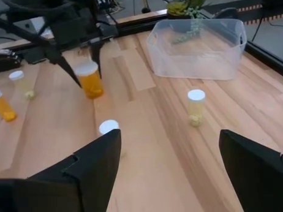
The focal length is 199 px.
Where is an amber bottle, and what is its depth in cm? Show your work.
Position in the image: (89, 79)
Edge pixels: (83, 63), (98, 96)
Apparent span = √((98 − 83)² + (96 − 63)²) = 36 px
Physical span ≈ 7.4 cm
Distance from the camera = focal length × physical span ÷ apparent span = 199 × 7.4 ÷ 36 = 40.9 cm
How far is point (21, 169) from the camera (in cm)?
30.1
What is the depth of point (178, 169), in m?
0.275
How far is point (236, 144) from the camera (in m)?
0.088
